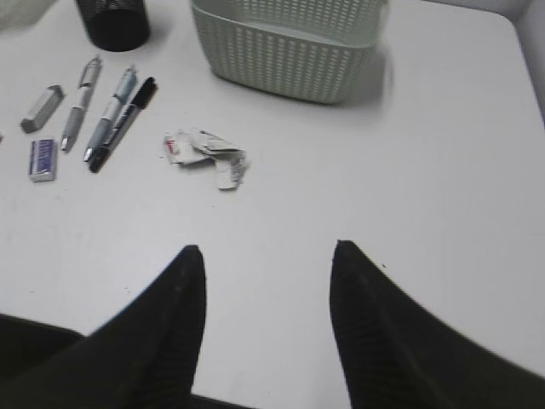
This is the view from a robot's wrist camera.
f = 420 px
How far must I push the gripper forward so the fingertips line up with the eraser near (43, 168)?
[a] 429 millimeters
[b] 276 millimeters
b
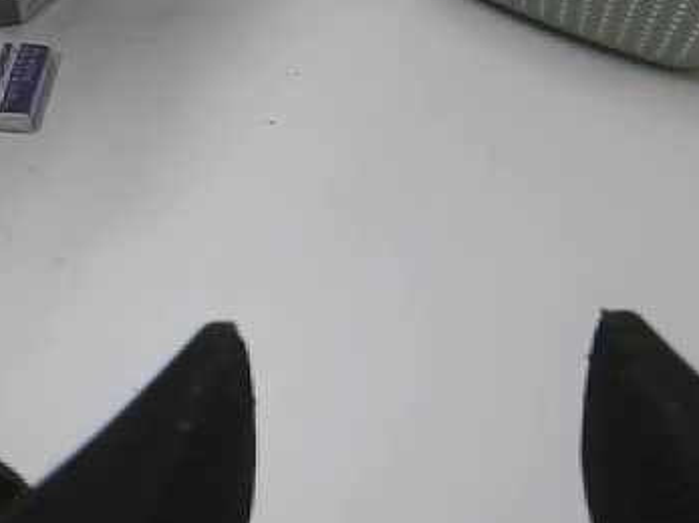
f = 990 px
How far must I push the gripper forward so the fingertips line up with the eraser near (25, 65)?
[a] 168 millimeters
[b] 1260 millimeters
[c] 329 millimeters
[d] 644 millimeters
c
